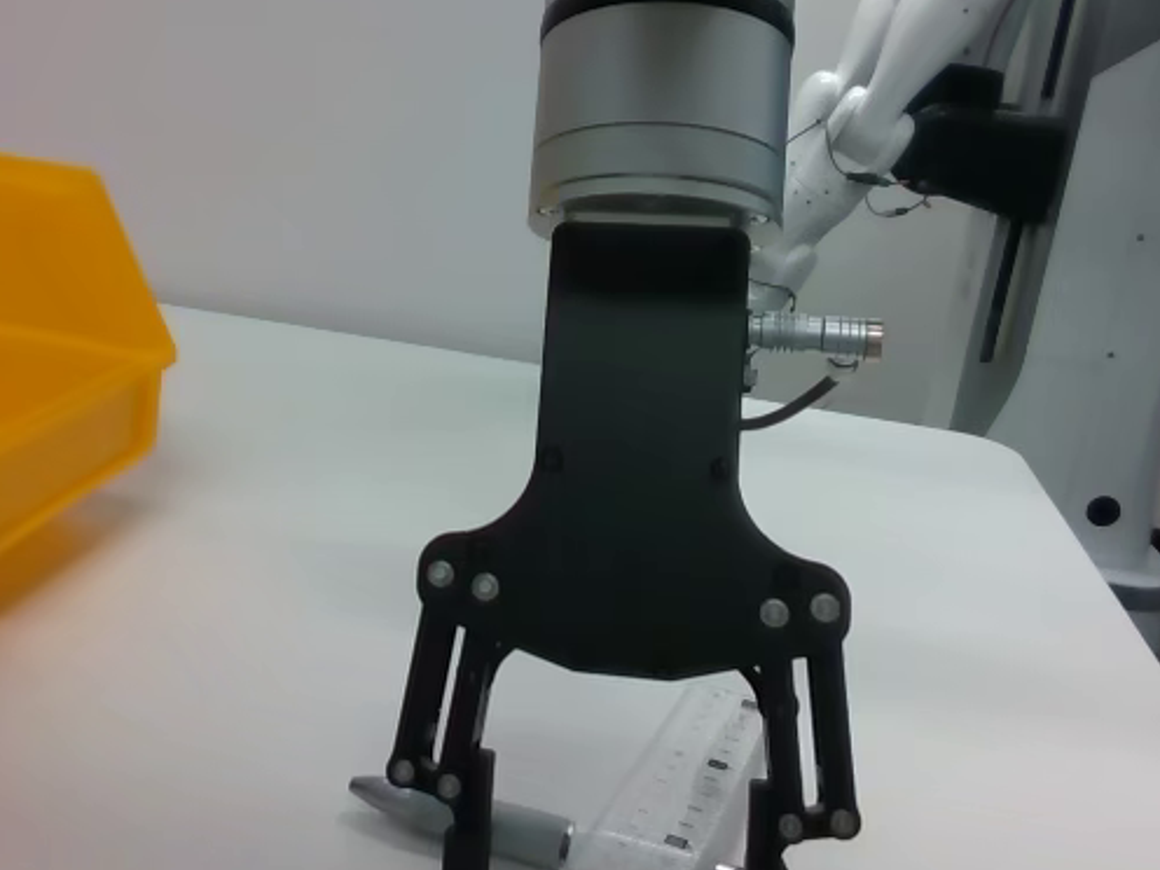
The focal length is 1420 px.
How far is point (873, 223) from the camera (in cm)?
233.4
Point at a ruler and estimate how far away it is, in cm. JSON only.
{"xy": [670, 829], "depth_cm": 34.5}
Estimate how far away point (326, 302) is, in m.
0.817
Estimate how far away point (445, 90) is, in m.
0.778
